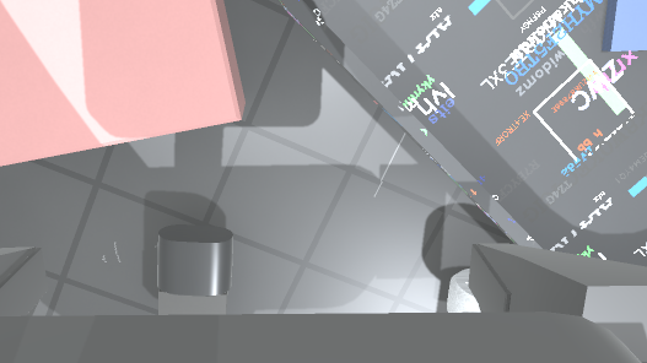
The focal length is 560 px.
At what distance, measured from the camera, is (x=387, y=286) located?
0.663 feet

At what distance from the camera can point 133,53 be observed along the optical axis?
14.0 cm

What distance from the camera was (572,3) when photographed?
175 mm

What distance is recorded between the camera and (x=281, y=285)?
0.198m

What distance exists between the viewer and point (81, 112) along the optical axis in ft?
0.469

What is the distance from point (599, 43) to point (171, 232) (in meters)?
0.150

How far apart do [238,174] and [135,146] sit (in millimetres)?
34

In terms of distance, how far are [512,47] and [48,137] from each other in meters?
0.139

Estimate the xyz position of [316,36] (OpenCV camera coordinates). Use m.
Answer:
(-0.002, -0.037, 0.141)

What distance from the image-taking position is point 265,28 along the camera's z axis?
0.171 m

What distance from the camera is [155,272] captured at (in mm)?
192

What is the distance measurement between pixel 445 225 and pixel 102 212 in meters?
0.117

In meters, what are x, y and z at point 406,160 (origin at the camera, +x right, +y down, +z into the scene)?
(0.028, -0.007, 0.188)

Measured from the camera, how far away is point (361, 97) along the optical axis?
0.181m
